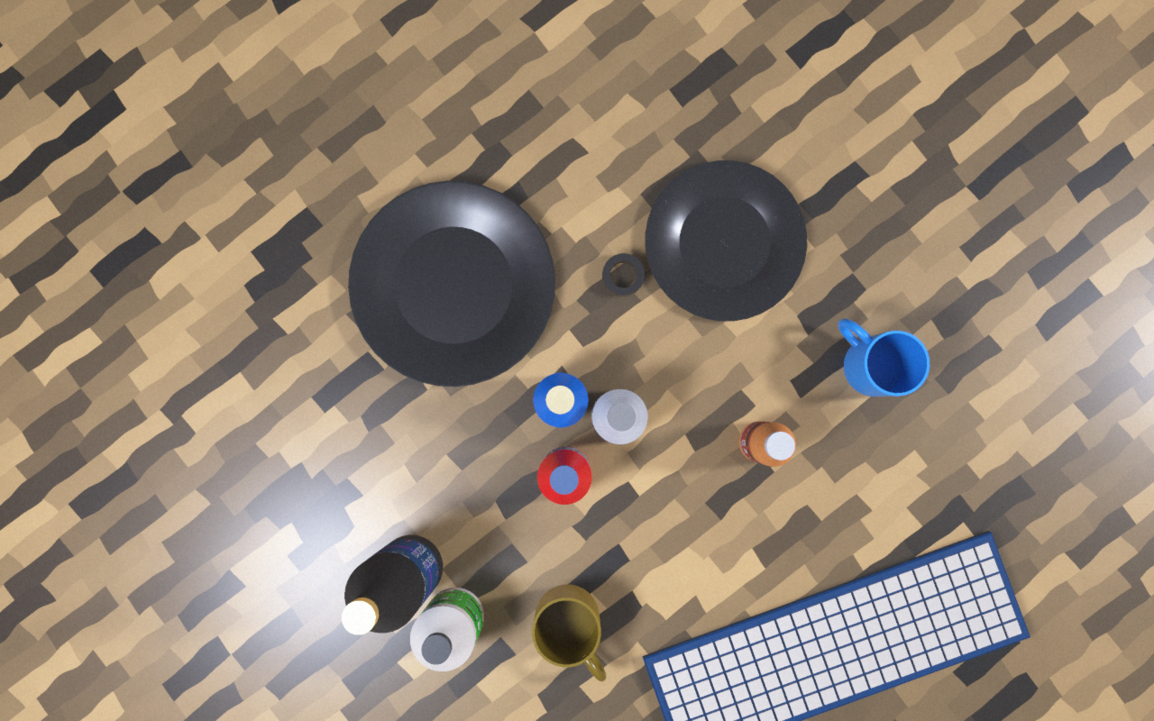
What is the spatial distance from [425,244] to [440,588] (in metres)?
0.407

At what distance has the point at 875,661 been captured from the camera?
1237mm

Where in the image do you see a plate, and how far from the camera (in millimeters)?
(726,241), 1268 millimeters

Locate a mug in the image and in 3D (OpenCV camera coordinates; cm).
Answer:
(885, 361), at (36.6, 0.2, 126.2)

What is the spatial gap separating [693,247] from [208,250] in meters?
0.580

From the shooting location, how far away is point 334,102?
1280 mm

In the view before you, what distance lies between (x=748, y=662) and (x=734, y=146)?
0.610m

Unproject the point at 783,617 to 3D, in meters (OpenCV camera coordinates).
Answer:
(0.240, 0.299, 1.236)

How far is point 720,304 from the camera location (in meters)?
1.258

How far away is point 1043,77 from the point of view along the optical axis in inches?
50.43

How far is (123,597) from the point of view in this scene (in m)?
1.255

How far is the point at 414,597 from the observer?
3.479ft

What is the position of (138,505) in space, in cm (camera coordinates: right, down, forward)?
(-51.9, 17.1, 125.9)

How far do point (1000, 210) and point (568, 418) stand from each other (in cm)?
58.3

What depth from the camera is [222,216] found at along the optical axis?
4.179ft

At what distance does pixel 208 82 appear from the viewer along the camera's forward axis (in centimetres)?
128.1
